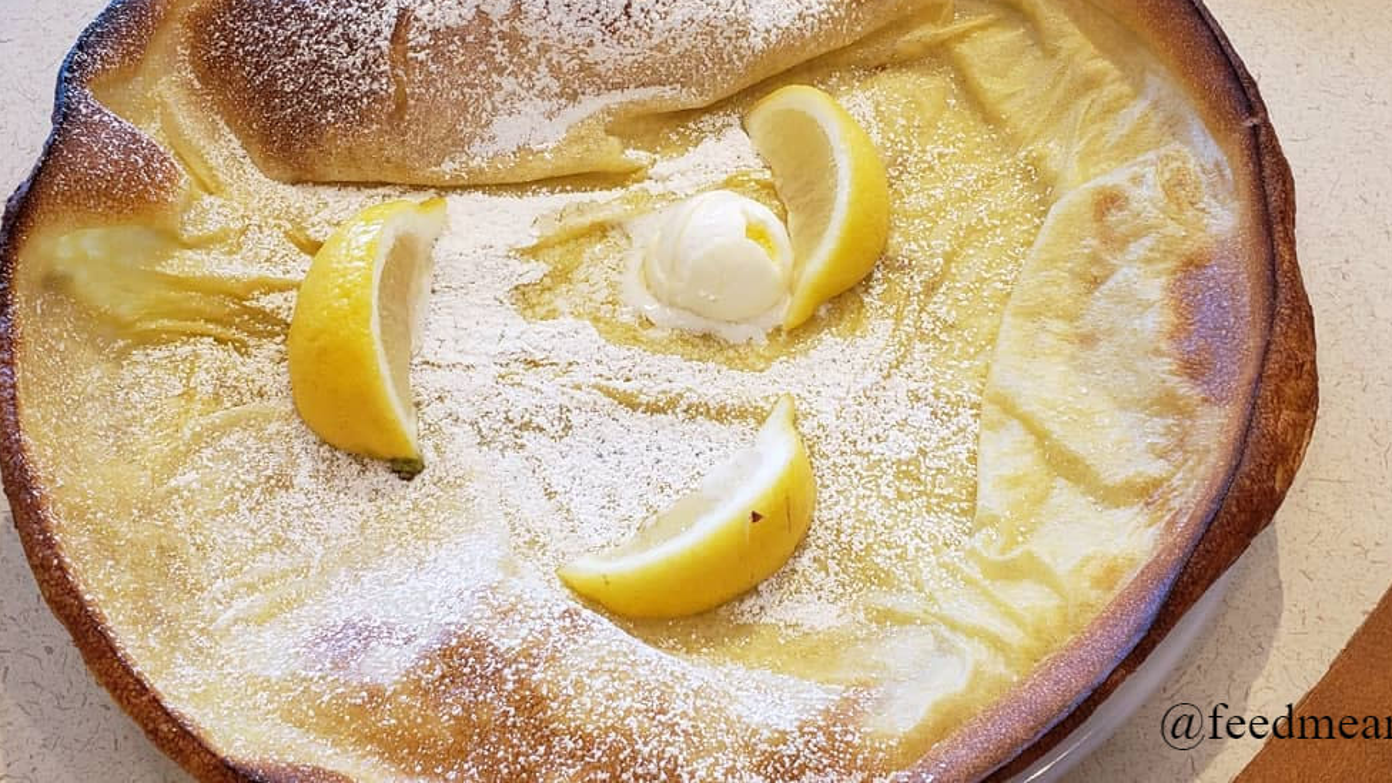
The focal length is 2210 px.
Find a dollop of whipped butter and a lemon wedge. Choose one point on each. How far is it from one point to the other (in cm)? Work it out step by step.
Dollop of whipped butter: pixel (710, 265), depth: about 54.7 cm
Lemon wedge: pixel (365, 331), depth: about 52.1 cm
Offset across the image: about 8.2 cm
Depth offset = 54.7 - 52.1 = 2.6 cm
Straight-line distance = sqrt(offset across the image^2 + depth offset^2) = sqrt(8.2^2 + 2.6^2) = 8.6 cm
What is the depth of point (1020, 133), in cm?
58.1
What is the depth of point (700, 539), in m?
0.499
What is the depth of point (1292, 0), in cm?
65.1
